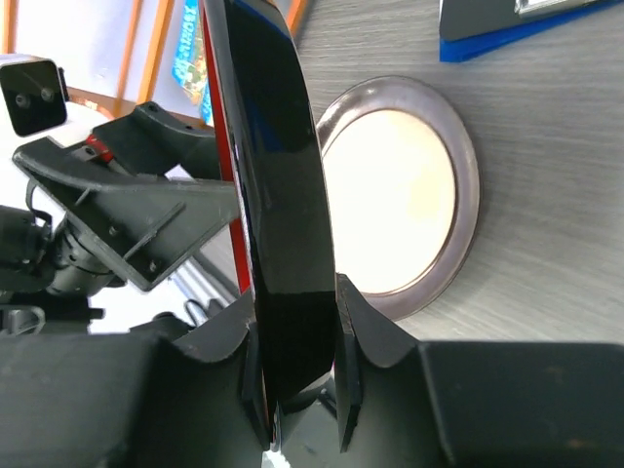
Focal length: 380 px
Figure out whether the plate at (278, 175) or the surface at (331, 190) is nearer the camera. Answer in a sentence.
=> In the depth comparison of the surface at (331, 190) and the plate at (278, 175), the closer one is the plate at (278, 175).
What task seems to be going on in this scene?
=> handling a glossy black and red object with two grippers
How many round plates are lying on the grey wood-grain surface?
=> There is one round plate on the surface.
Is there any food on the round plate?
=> No, the plate is empty.
